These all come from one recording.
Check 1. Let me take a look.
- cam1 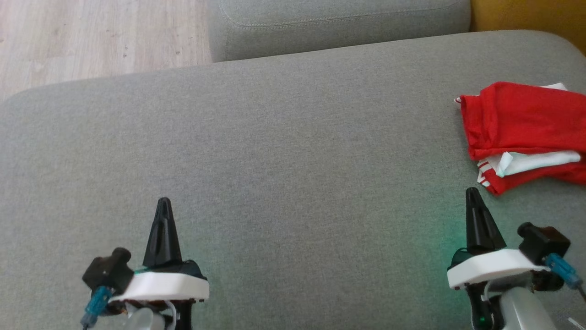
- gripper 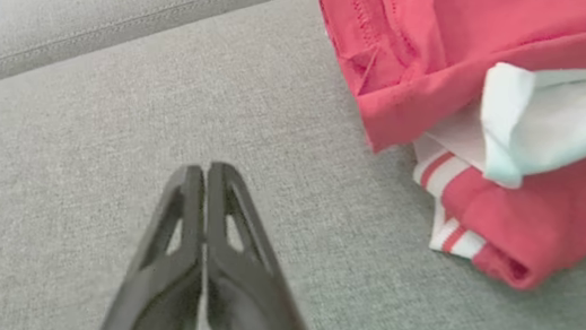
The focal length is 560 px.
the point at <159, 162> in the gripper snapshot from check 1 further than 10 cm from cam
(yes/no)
yes
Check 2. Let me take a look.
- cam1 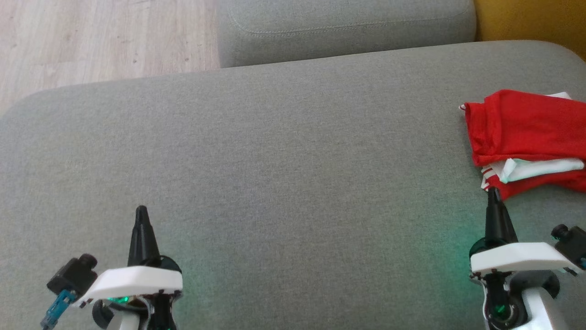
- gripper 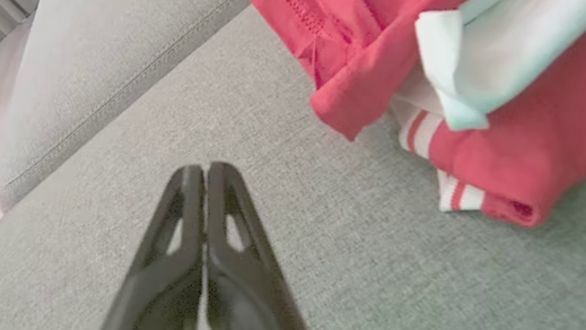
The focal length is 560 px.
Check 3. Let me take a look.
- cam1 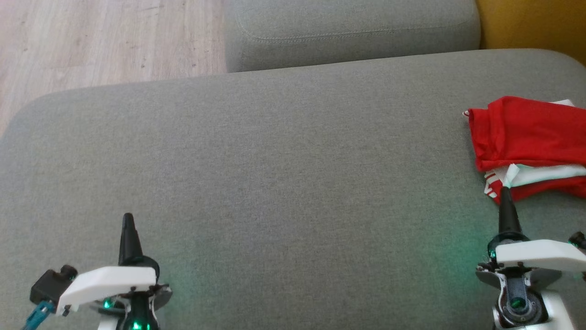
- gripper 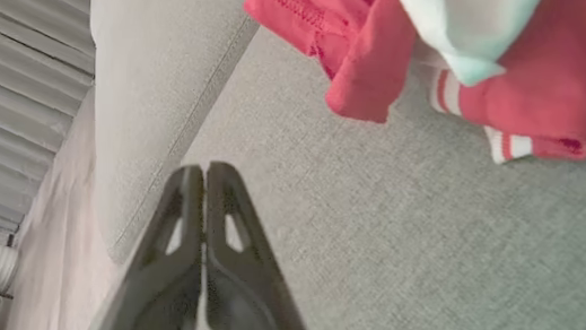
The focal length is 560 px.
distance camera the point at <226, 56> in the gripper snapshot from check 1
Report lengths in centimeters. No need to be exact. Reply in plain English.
Estimated at 33 cm.
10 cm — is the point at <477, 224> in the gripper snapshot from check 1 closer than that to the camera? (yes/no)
no
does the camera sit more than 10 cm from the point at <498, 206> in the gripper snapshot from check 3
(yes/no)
yes
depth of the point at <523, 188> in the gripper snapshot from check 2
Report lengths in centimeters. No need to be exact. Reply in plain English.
Depth: 16 cm.
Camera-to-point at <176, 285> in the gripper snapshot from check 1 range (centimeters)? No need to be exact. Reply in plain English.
It's 8 cm away.
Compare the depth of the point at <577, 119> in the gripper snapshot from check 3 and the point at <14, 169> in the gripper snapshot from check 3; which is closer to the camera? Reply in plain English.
Going with the point at <577, 119> in the gripper snapshot from check 3.
